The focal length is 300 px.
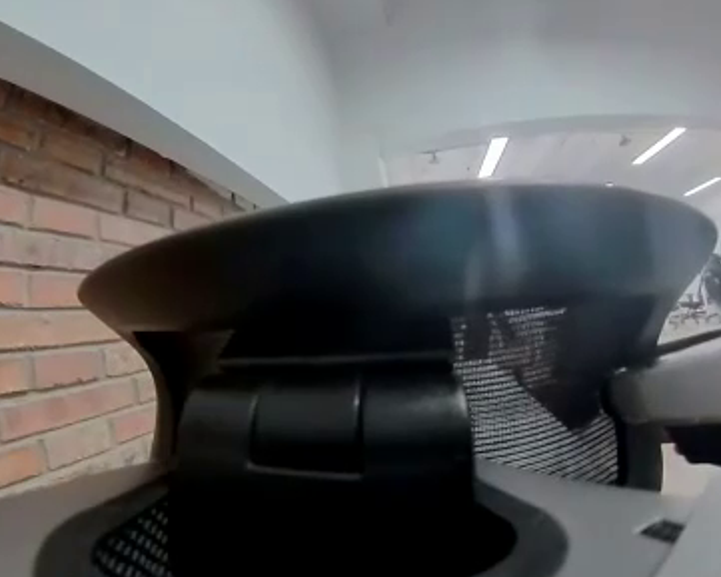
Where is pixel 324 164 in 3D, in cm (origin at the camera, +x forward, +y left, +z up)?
(130.7, 14.8, 56.0)

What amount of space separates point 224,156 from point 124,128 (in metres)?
0.21

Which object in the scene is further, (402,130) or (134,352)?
(402,130)

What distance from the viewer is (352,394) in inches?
2.83

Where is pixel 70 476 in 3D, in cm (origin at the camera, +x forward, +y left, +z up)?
(25.0, 39.1, -26.6)

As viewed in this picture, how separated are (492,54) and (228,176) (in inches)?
80.20

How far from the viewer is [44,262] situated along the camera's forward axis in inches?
10.80

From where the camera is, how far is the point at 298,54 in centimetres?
113.8

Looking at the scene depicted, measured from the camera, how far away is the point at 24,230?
24.7cm

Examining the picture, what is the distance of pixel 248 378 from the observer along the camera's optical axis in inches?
3.01

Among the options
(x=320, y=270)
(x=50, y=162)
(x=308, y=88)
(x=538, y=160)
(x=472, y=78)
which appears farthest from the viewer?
(x=538, y=160)

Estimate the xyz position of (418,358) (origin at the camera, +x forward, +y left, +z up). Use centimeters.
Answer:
(8.0, -1.6, -1.8)

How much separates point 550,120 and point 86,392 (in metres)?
2.39

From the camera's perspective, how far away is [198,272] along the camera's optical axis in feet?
0.22

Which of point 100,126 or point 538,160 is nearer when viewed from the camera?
point 100,126

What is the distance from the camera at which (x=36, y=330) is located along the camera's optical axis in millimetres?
253

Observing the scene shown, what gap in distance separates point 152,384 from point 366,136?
5.866 feet

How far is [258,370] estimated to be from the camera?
0.08 metres

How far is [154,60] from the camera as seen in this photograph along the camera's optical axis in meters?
0.35

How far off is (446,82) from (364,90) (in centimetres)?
51.9

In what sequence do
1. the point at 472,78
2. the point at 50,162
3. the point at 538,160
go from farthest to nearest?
1. the point at 538,160
2. the point at 472,78
3. the point at 50,162

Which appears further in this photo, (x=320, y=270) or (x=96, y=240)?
(x=96, y=240)

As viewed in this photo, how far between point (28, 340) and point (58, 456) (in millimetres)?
169
